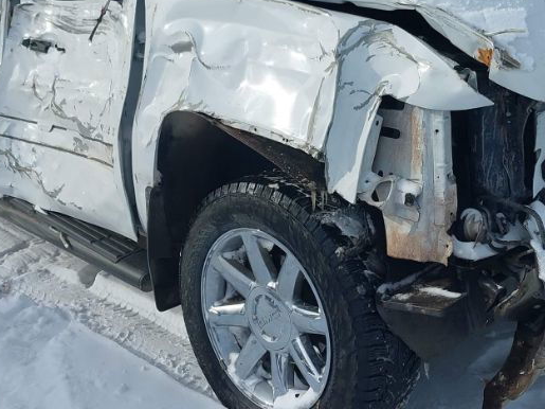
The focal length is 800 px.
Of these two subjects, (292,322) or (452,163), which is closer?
(452,163)

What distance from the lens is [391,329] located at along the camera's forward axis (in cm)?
229

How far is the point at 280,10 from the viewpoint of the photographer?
7.82 ft

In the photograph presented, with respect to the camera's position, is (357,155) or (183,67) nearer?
(357,155)

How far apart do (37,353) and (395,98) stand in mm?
1903

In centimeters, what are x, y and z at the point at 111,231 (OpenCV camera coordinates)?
(-66, 11, 335)

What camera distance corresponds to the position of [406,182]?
7.11ft

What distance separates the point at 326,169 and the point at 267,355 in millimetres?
870

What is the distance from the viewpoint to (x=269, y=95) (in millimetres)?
2377

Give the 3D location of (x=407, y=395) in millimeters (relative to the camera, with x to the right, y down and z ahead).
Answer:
(417, 584, 2522)

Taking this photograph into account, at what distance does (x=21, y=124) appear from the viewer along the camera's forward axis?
3.38m

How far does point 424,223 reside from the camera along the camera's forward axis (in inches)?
84.5

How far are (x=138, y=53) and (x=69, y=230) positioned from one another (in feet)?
3.30

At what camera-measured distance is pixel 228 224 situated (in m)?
2.66

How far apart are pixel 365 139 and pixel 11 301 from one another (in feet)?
7.02

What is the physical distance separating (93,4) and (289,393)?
5.28 feet

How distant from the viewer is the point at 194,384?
3.10 m

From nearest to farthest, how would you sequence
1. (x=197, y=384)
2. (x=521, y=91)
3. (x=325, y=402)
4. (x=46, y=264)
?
(x=521, y=91), (x=325, y=402), (x=197, y=384), (x=46, y=264)

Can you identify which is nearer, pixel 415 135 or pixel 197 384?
pixel 415 135

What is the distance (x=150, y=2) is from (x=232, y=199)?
765 millimetres

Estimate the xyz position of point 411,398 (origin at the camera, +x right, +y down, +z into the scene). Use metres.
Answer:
(0.51, 0.71, 3.01)

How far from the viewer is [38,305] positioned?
11.9 feet

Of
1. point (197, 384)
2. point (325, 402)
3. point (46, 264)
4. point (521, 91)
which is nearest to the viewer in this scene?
point (521, 91)
